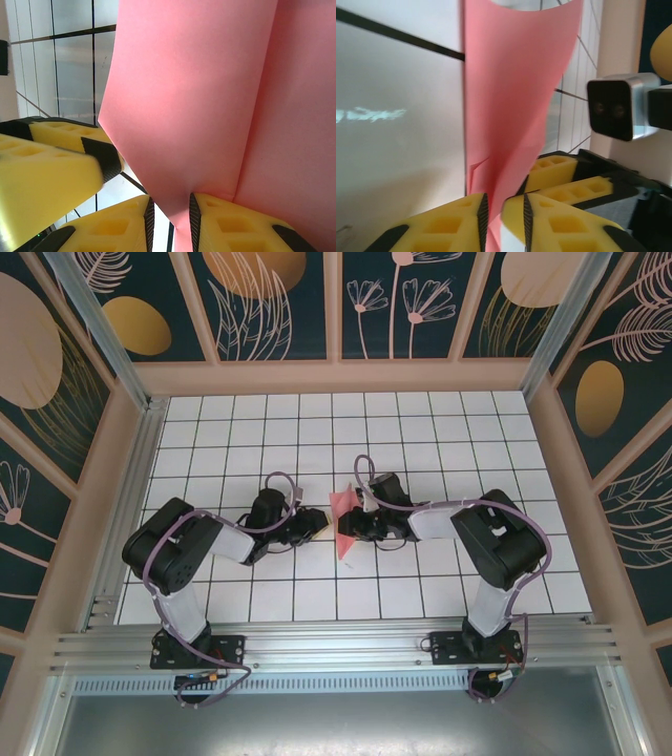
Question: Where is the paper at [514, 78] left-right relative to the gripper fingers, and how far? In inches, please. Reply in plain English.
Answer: For the paper at [514, 78]: 0.2 inches right.

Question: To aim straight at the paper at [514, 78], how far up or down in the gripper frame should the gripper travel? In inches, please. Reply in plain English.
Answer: You need 1.6 inches up.

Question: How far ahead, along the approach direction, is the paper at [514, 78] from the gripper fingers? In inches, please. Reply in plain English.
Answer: The paper at [514, 78] is 2.6 inches ahead.

